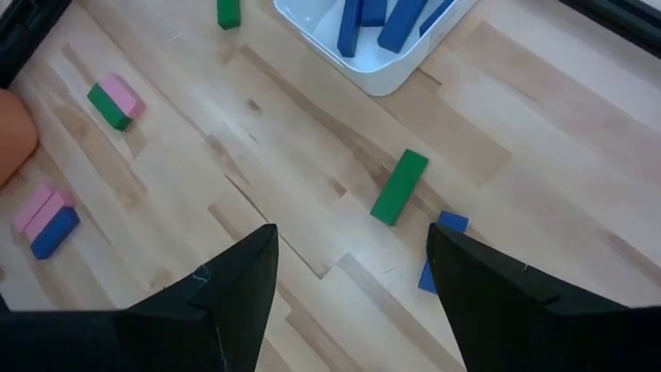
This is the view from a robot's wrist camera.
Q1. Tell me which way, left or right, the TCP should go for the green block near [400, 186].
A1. right

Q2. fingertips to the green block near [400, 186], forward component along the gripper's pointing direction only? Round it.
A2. about 21 centimetres

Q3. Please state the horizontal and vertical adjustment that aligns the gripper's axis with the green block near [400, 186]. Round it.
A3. right: 6 centimetres, down: 6 centimetres

